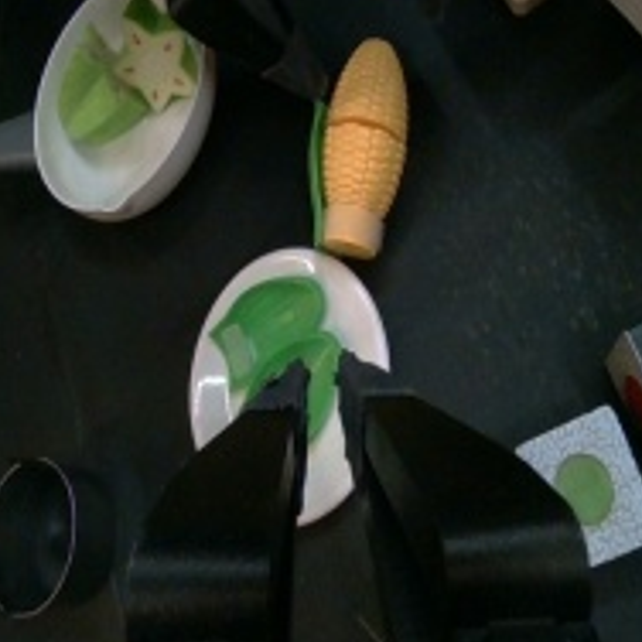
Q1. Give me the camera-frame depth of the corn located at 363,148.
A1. Approx. 228 millimetres

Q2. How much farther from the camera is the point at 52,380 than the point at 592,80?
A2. Approx. 54 millimetres

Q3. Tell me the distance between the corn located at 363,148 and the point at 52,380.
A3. Approx. 194 millimetres

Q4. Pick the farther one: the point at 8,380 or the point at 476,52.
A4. The point at 8,380

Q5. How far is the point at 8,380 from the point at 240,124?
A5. Approx. 173 millimetres

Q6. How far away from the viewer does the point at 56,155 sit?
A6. Approx. 300 millimetres

